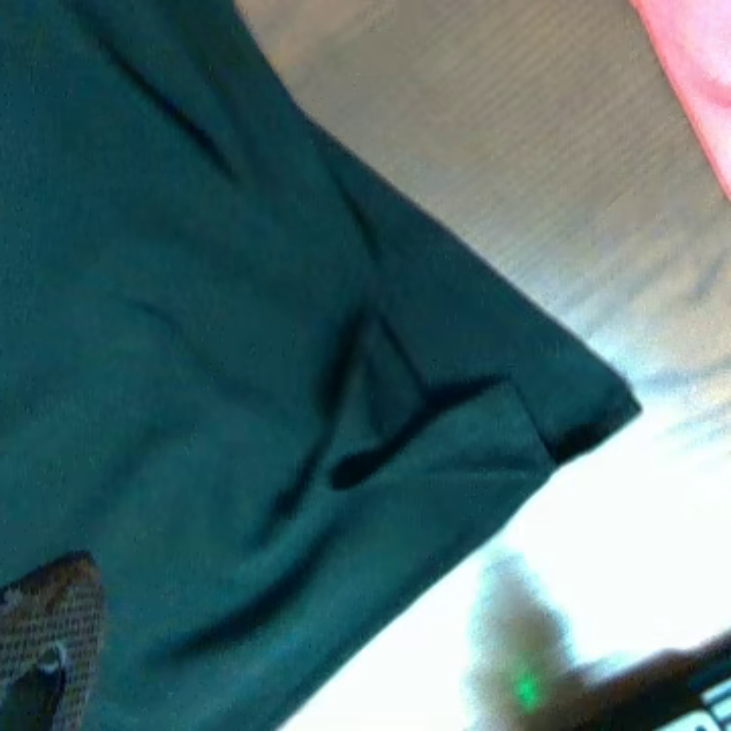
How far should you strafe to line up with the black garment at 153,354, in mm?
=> Looks like 119 millimetres to the left.
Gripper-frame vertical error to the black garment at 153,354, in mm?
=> Shift 46 millimetres down.
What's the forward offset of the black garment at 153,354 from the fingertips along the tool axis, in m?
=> That'd be 0.193 metres.
